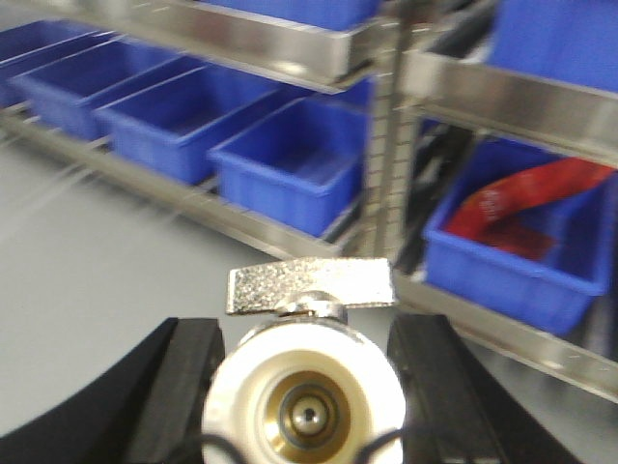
Say the depth of the surface at x=363, y=216. Answer in centimeters. Round it. Just the number.
=> 116
Can you tell how far the surface at x=347, y=159 is from the camera (centimeters)? Round it. Just the number.
=> 147
Of the two, the valve at x=304, y=391 and the surface at x=74, y=130, which one is farther back?
=> surface at x=74, y=130
How far from the valve at x=304, y=391 is the surface at x=306, y=222 (centimeters)? Round it. Just the number.
=> 101
